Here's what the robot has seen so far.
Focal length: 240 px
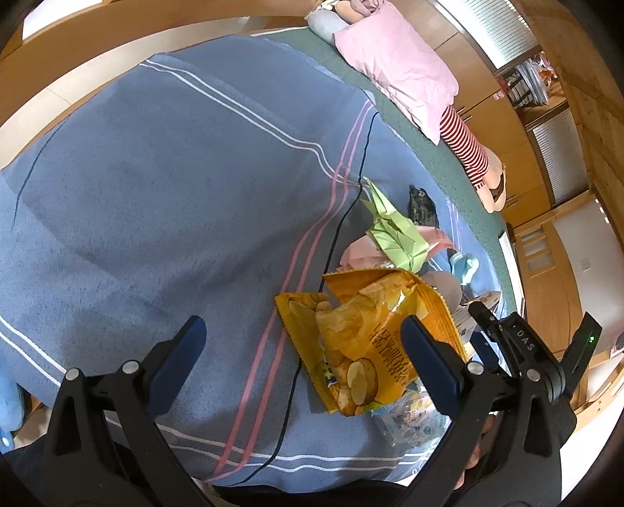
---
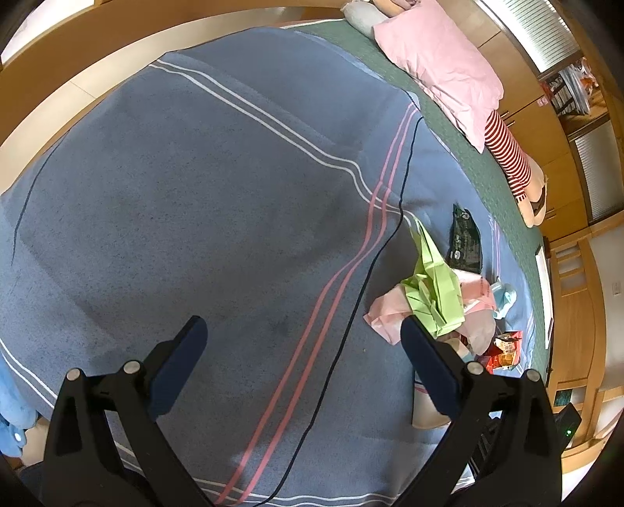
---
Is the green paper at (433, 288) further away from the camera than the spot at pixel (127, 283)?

yes

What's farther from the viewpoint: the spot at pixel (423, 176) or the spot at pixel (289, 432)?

spot at pixel (423, 176)

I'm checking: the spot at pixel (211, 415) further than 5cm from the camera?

yes

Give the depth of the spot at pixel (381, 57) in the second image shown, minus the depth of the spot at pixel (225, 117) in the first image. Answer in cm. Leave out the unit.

22.8

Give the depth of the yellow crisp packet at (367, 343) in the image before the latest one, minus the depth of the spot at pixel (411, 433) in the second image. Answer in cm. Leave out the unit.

-4.9

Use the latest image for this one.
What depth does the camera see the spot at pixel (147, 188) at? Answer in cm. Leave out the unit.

14.3

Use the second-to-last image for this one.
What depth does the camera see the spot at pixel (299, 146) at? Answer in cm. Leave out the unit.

26.2

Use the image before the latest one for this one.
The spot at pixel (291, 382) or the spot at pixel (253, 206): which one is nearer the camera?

spot at pixel (291, 382)

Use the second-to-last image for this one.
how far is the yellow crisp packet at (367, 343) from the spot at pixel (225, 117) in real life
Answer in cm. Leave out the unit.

25.0

